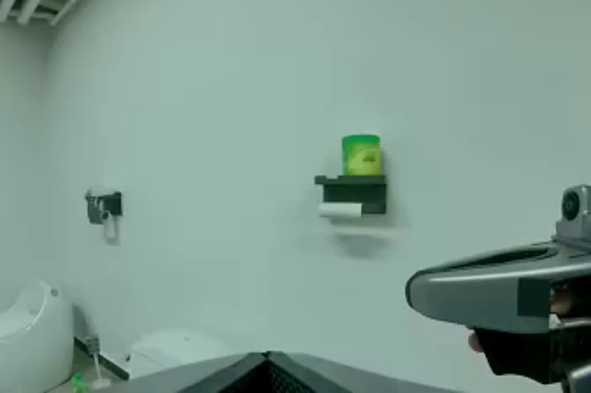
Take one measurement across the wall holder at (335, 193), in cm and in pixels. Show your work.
Actual size ≈ 16.6 cm
Edges: (323, 195), (384, 195)
Apparent size = 384 − 323 = 61 px
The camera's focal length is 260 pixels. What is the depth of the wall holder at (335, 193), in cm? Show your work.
Depth = focal length × actual size ÷ apparent size = 260 × 16.6 ÷ 61 = 70.8 cm
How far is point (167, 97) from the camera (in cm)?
100.4
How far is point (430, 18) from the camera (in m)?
0.535
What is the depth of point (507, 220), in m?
0.510
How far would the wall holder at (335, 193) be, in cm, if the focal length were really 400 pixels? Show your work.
Depth = focal length × actual size ÷ apparent size = 400 × 16.6 ÷ 61 = 108.9 cm
